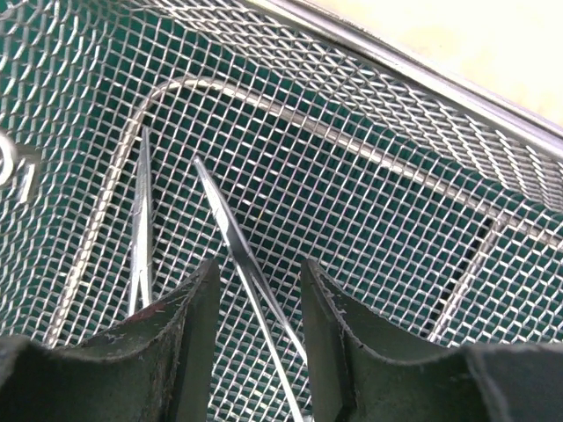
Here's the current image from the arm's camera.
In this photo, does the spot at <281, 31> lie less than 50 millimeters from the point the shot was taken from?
No.

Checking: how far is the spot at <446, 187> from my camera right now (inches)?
The range from the camera to the spot at <446, 187> is 6.3 inches.

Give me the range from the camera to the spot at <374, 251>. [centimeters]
From the lens, the spot at <374, 251> is about 16.3 centimeters away.

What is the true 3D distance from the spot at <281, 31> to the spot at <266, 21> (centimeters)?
The distance of the spot at <281, 31> from the spot at <266, 21> is about 0.9 centimeters.

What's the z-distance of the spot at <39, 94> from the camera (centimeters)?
Along the camera's viewing axis, the spot at <39, 94> is 11.8 centimeters out.

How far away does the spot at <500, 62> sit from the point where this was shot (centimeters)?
Along the camera's viewing axis, the spot at <500, 62> is 15.5 centimeters out.

